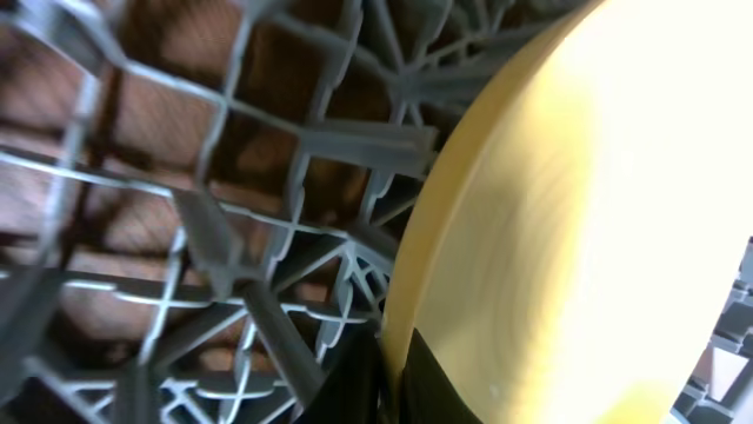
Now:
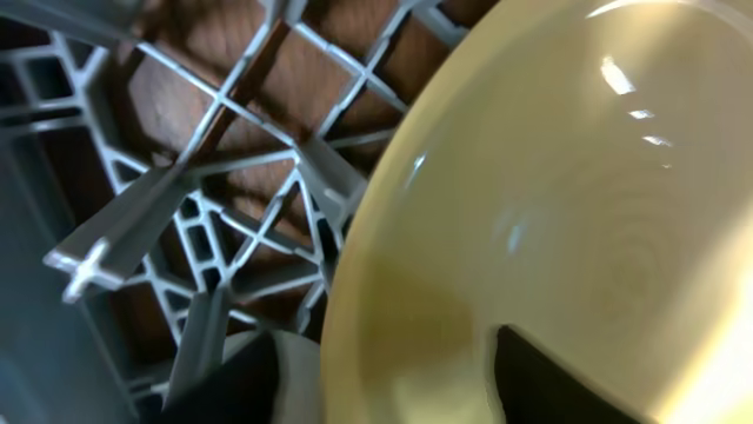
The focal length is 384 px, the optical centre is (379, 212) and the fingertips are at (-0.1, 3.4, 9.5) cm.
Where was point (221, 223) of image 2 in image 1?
[201, 398]
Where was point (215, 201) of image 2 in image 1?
[188, 378]
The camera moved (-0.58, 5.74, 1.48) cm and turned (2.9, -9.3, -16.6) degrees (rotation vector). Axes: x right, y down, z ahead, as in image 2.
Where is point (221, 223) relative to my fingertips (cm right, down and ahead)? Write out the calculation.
Match in image 1: (201, 398)
Lens distortion: small
Without the rotation = (201, 398) rotated by (-2.9, 9.3, 16.6) degrees = (223, 361)
Shift in y = 361 − 223 = 138 px
Pixels from centre = 361 − 212 = 149 px
Depth = (focal length × move down − pixels from centre × move ahead) / shift = (384 × 5.74 − 149 × 1.48) / 138 = (2204.16 − 220.52) / 138 = 1983.64 / 138 = 14.4 cm
Right of the camera = (x − centre x) × depth / focal length = (221 − 379) × 14.4 / 384 = -5.9 cm
Down from the camera = (y − centre y) × depth / focal length = (223 − 212) × 14.4 / 384 = 0.4 cm
Offset = (right, down, depth) − fingertips = (-5.9, 0.4, 14.4) − (-0.1, 3.4, 9.5) = (-5.8, -3.0, 4.9) cm
Between the fingers? no
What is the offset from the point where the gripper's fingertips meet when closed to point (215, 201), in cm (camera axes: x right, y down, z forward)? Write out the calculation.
Match in image 1: (188, 378)
Lens distortion: small
Without the rotation = (188, 378) rotated by (-2.9, 9.3, 16.6) degrees = (218, 338)
Shift in y = 338 − 201 = 137 px
Pixels from centre = 338 − 212 = 126 px
Depth = (focal length × move down − pixels from centre × move ahead) / shift = (384 × 5.74 − 126 × 1.48) / 137 = (2204.16 − 186.48) / 137 = 2017.68 / 137 = 14.7 cm
Right of the camera = (x − centre x) × depth / focal length = (215 − 379) × 14.7 / 384 = -6.3 cm
Down from the camera = (y − centre y) × depth / focal length = (201 − 212) × 14.7 / 384 = -0.4 cm
Offset = (right, down, depth) − fingertips = (-6.3, -0.4, 14.7) − (-0.1, 3.4, 9.5) = (-6.2, -3.8, 5.2) cm
Between the fingers? no
